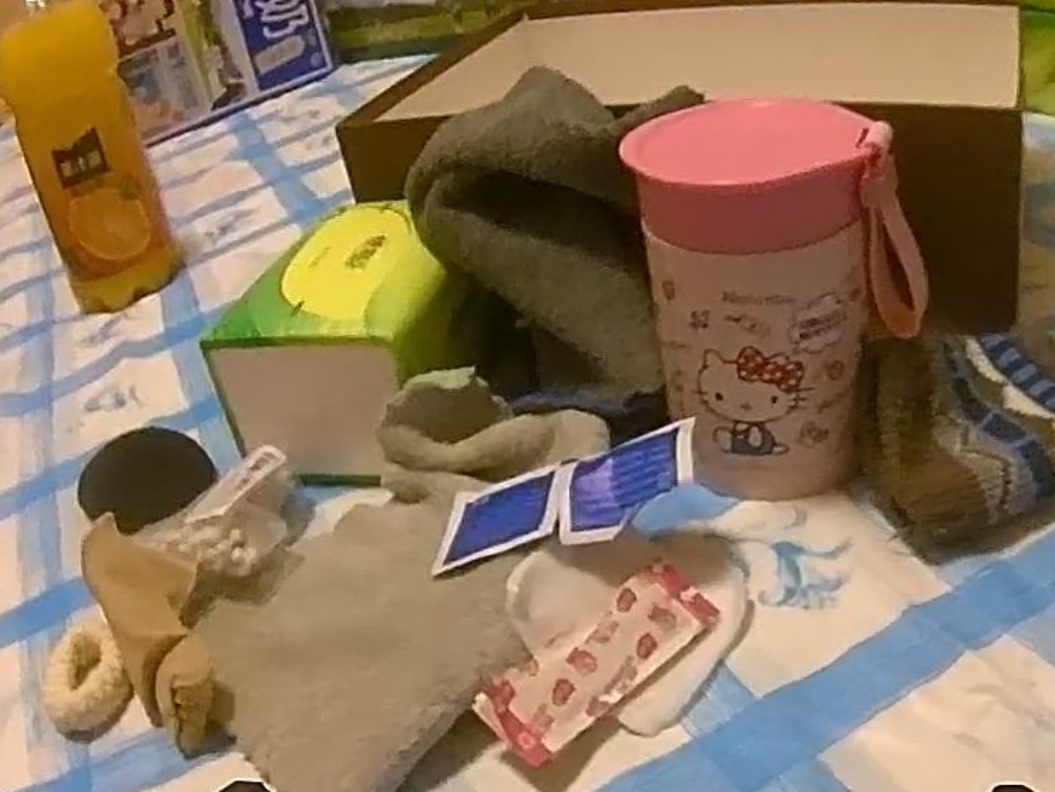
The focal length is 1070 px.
Moving the red-patterned packet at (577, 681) toward the Hello Kitty cup: is that a move to the left or to the right in this view?
A. right B. left
A. right
In image coordinates, must the red-patterned packet move up or down to reach the dark grey towel at (523, 198)?
A. up B. down
A. up
In this photo, would you say the Hello Kitty cup is down or up from the red-patterned packet?
A. up B. down
A. up
Which way, left or right, should the Hello Kitty cup be dragged across the image to reach the dark grey towel at (523, 198)?
A. left B. right
A. left
Is the Hello Kitty cup too wide relative to a 9.5 inches gripper opening?
A. No B. Yes
A. No
